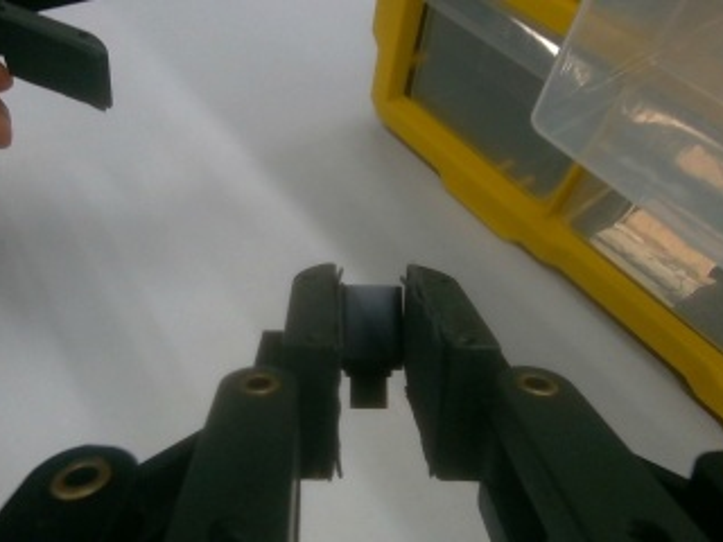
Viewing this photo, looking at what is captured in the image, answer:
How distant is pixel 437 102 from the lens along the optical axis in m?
0.301

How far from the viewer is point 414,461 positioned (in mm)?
210

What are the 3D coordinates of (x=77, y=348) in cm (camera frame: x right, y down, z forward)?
(-13.0, 3.6, 21.6)

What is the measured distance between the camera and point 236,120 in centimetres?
31.9

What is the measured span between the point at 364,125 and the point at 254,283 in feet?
0.473

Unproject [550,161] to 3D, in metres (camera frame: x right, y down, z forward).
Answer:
(0.096, -0.056, 0.258)

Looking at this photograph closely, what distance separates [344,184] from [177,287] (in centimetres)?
11.7

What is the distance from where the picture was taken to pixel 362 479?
7.98 inches

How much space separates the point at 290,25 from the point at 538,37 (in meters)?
0.237

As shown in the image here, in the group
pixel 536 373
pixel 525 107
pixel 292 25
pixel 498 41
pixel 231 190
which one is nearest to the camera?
pixel 536 373

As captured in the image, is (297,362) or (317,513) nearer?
(297,362)

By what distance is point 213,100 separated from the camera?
0.328m

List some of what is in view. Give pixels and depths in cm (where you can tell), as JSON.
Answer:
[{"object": "small dark block", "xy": [369, 324], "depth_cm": 9.2}, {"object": "pulled-out drawer", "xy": [687, 125]}]

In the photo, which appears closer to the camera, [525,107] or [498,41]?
[498,41]

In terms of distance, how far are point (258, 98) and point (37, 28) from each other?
0.185 metres

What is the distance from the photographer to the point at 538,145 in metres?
0.259

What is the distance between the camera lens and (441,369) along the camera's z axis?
7.5 cm

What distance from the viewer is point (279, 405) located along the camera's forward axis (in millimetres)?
63
